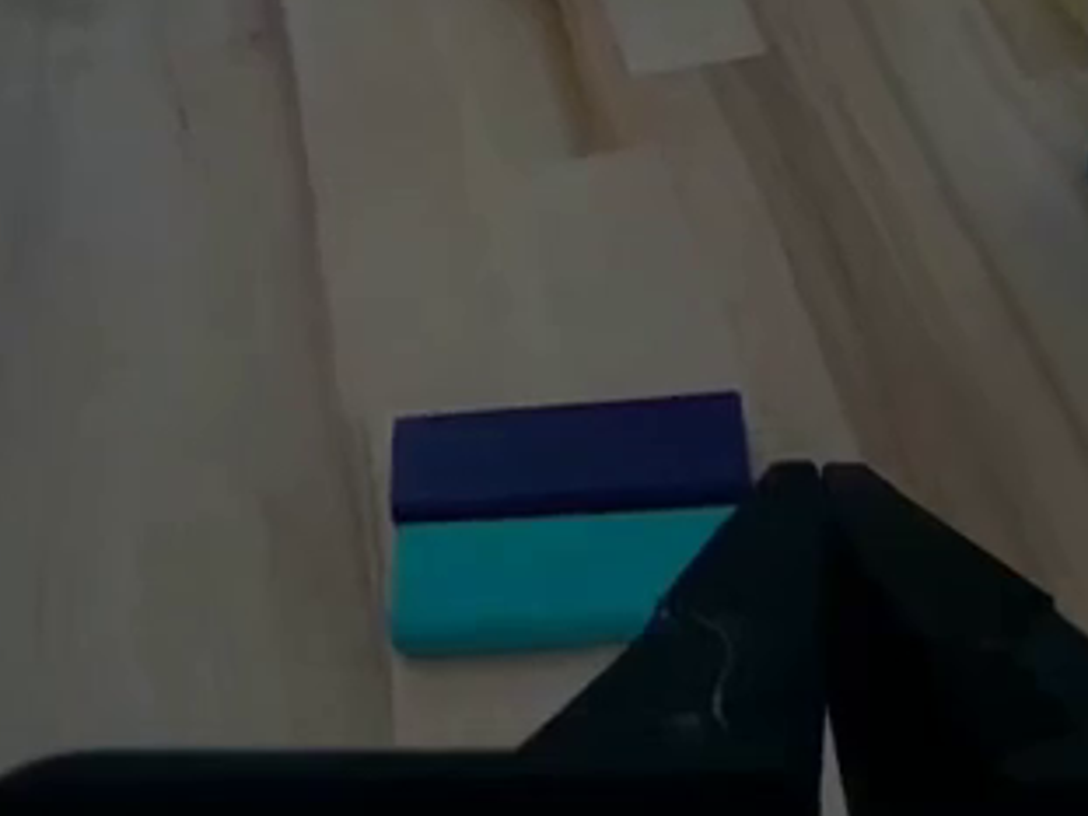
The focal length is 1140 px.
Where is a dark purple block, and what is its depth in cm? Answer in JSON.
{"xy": [641, 453], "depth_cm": 24.6}
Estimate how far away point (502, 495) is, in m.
0.240
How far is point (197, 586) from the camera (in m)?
0.239
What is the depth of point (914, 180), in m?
0.310
